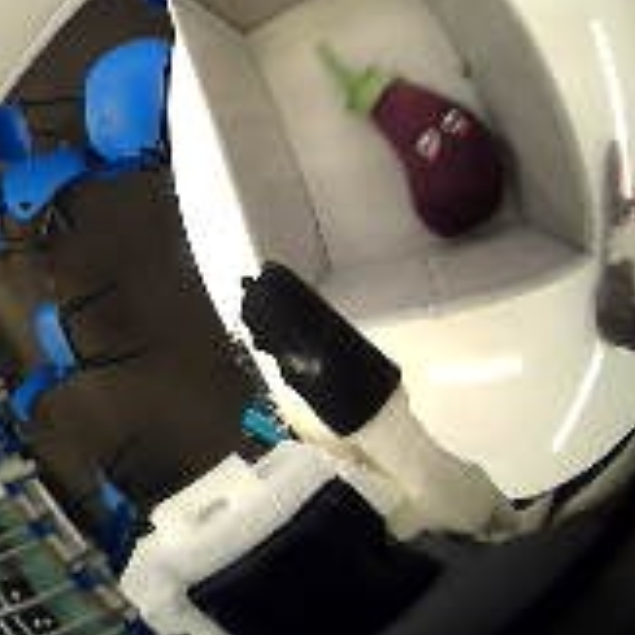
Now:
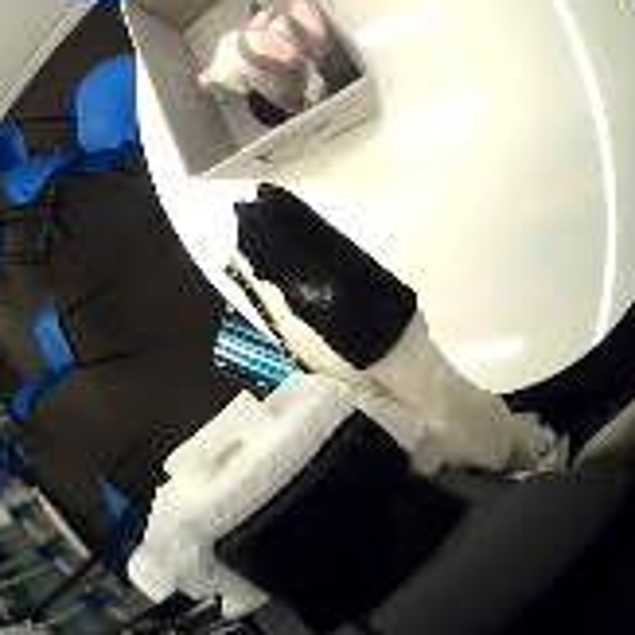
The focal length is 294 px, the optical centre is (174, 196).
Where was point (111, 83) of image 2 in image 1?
[126, 74]
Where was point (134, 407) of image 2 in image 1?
[134, 403]
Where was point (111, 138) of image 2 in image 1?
[125, 139]
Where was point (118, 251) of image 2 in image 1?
[126, 248]
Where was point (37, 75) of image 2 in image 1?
[44, 50]
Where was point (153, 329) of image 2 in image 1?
[159, 332]
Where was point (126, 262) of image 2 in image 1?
[133, 261]
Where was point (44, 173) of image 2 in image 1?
[45, 190]
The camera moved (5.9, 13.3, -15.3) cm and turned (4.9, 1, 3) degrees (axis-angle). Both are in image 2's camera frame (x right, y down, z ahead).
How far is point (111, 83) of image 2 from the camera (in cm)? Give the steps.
In image 1: (126, 74)
Lens distortion: too large to triangulate
Depth by eye: about 119.8 cm
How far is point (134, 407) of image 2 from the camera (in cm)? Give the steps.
In image 1: (134, 403)
Lens distortion: too large to triangulate
Depth by eye: about 194.9 cm
